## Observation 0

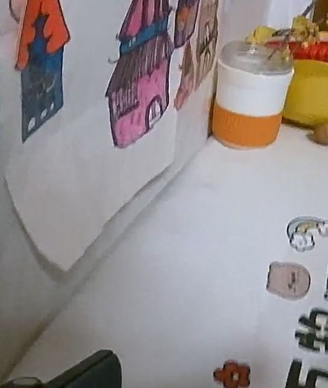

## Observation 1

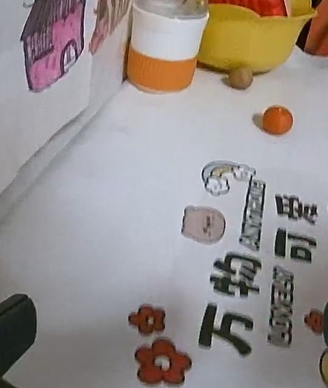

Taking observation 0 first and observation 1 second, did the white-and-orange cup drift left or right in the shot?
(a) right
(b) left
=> (b) left
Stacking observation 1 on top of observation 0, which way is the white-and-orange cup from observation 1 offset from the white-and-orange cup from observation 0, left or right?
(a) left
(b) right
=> (a) left
